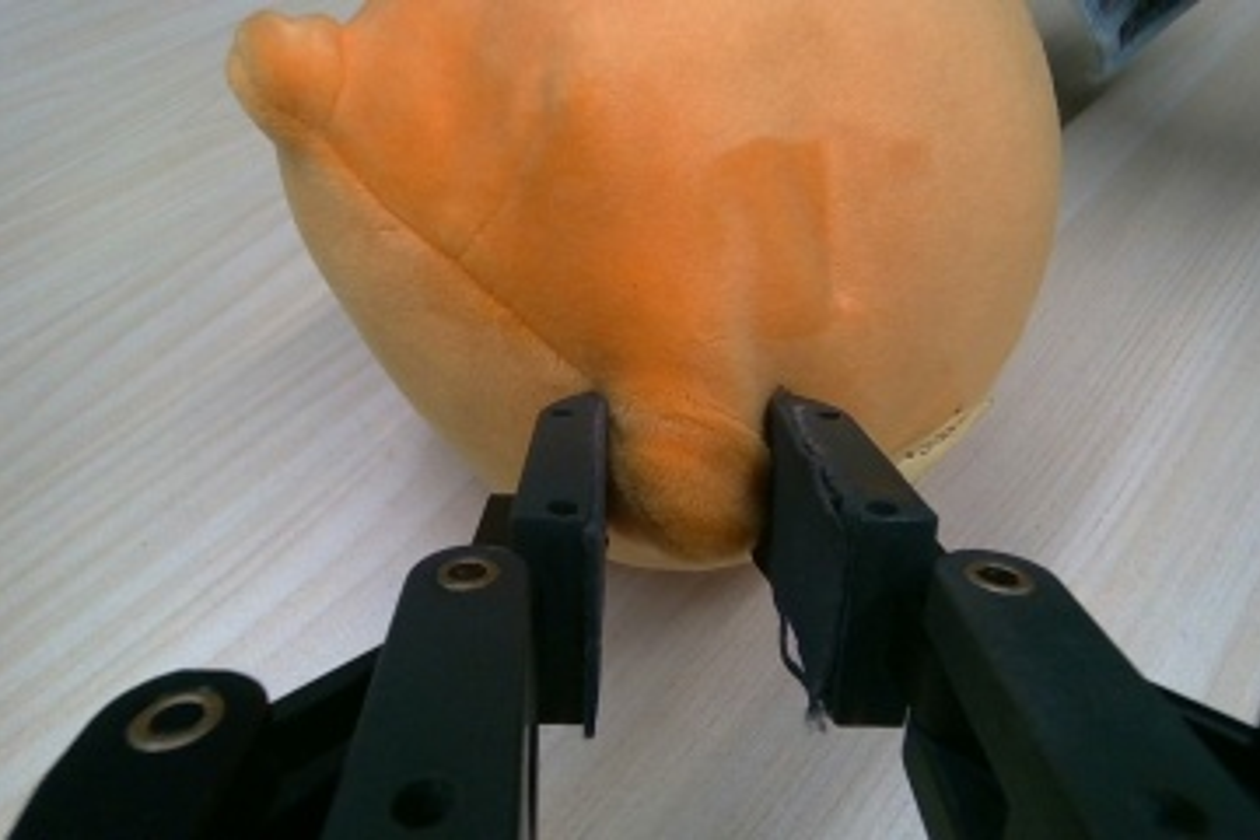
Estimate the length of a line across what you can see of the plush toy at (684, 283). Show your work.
Real span ~ 11.3 cm
Opposite edges: (330, 283), (1037, 283)
Span in the image = 1037 - 330 = 707 px
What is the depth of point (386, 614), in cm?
16.1
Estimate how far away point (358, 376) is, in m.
0.197
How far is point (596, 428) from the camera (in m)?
0.092
